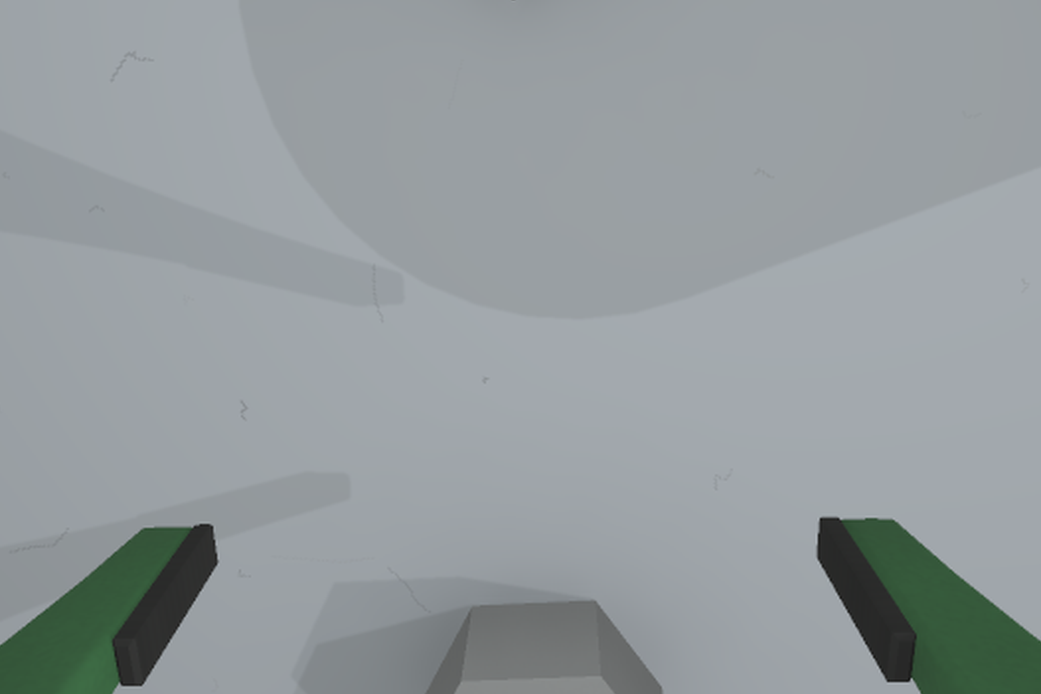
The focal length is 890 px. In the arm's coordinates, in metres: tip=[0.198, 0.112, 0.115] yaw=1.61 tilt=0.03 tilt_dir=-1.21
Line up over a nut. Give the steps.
Nut: pixel (548, 679)
Going straight down, the gripper lands at: (526, 376)
Gap right in the image: about 0.002 m
Gap up in the image: about -0.043 m
Image right, in the arm's axes = (cos(yaw), sin(yaw)) = (cos(1.61), sin(1.61)) = (-0.039, 0.999)
Image up, in the arm's axes = (-sin(yaw), cos(yaw)) = (-0.999, -0.039)
Move = gap right * image right + gap up * image up = 0.002 * (-0.039, 0.999) + (-0.043) * (-0.999, -0.039) = (0.043, 0.004) m
New position = tip + move = (0.198, 0.112) + (0.043, 0.004) = (0.241, 0.116) m
Length of the move = sqrt(0.043^2 + 0.004^2) = 0.043 m
Lined up already (within 0.02 m)? 0.043 >= 0.02, so no
